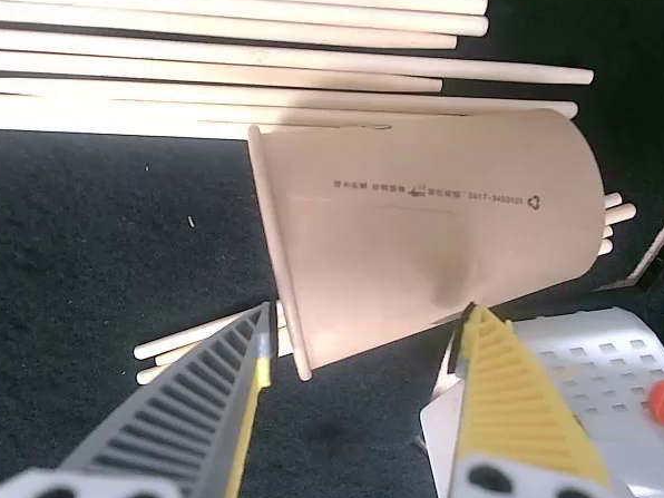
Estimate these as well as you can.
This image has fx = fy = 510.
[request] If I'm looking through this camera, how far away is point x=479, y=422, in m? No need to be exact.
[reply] 0.09 m
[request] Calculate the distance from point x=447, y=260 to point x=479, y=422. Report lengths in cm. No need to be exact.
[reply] 5 cm
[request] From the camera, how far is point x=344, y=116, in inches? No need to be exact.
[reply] 7 in
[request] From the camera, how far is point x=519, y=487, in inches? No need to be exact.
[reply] 3 in
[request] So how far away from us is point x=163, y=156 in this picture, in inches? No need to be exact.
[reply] 7 in
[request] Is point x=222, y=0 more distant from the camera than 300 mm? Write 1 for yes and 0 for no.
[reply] 0
